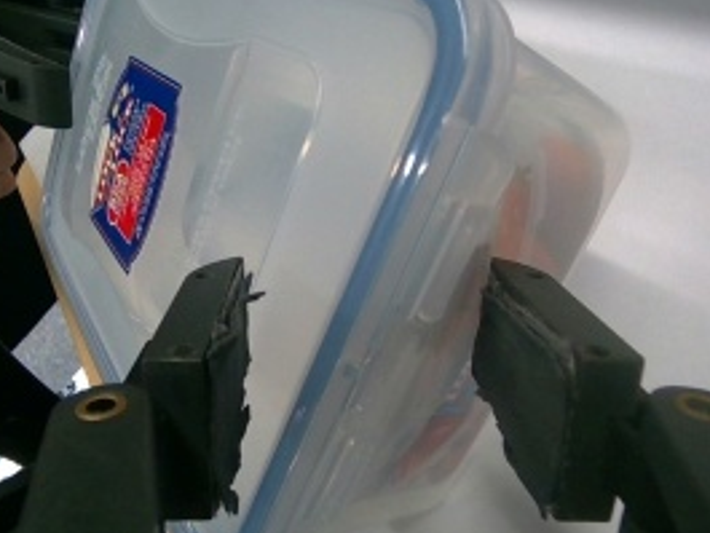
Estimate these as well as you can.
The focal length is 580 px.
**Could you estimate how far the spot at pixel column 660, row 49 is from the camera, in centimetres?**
~19.4 cm

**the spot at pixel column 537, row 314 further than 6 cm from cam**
yes

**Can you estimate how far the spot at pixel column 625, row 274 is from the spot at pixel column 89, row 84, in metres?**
~0.206 m

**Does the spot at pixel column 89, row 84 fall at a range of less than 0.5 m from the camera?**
yes

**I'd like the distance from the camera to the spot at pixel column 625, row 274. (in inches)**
~6.5 in

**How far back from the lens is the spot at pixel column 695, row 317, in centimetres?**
~15.1 cm

